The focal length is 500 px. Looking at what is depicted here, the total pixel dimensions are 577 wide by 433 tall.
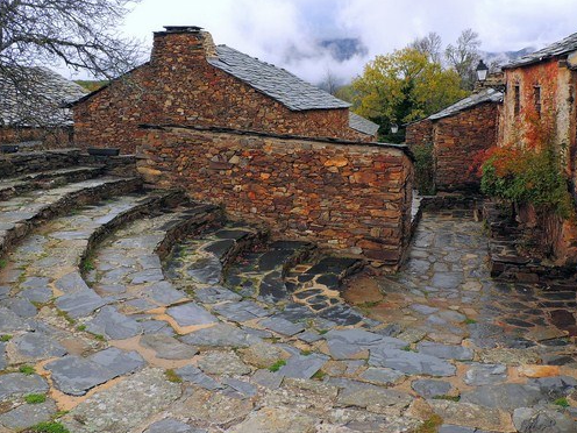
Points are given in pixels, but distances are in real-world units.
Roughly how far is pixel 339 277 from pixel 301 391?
13.7ft

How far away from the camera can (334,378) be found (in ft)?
12.9

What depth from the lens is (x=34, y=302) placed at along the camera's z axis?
15.9 feet

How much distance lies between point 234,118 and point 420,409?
36.7 feet

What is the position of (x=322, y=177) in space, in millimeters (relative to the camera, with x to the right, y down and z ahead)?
(598, -678, 8620)

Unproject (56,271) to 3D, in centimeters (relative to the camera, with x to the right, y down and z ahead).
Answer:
(-252, 60, 558)

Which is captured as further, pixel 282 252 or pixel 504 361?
pixel 282 252

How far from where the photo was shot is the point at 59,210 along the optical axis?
26.3 ft

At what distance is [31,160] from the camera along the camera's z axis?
404 inches

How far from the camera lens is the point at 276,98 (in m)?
13.3

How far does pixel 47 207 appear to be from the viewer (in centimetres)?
765

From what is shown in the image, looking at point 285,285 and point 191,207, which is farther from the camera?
point 191,207

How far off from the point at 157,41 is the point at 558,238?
35.8 ft

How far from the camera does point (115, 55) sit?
10901 mm

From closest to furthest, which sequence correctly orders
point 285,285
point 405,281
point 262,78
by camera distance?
point 285,285 → point 405,281 → point 262,78

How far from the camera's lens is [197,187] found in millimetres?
9805

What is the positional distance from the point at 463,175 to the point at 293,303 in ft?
42.0

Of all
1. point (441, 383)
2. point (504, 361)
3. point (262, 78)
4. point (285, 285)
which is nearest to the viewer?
point (441, 383)

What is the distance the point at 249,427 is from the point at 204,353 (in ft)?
4.07

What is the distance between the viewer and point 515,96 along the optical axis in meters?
12.8

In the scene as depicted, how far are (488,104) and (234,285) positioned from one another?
45.3ft

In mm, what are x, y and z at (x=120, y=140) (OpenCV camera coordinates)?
(-4916, -2243, 14836)

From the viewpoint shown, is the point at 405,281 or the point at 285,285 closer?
the point at 285,285
